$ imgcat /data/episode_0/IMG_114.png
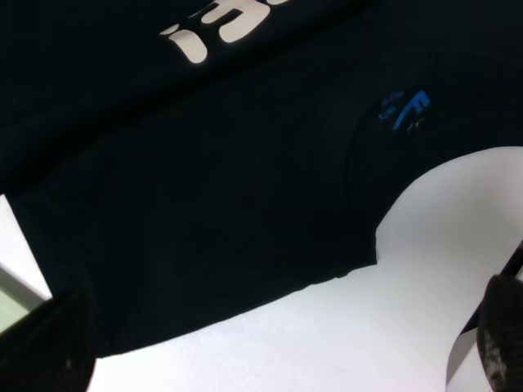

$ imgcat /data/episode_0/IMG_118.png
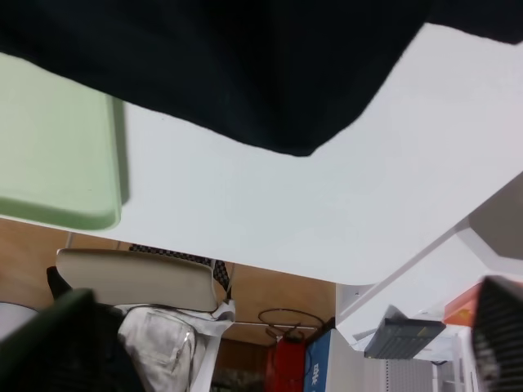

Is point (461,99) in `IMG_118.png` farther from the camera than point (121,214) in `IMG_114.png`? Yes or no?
no

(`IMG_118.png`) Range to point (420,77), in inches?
around 9.5 in

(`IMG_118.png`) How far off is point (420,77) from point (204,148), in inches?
around 5.4 in

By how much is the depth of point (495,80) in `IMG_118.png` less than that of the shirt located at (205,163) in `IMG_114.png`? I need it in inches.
2.8 in

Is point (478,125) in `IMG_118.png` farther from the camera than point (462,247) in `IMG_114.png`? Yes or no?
no

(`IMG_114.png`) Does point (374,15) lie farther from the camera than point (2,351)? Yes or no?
yes

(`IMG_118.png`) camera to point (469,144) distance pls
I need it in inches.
around 11.2 in

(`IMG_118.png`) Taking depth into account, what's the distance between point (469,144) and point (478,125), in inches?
around 0.7 in

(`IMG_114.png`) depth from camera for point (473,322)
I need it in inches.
around 13.0 in

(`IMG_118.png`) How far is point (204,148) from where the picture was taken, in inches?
around 12.3 in

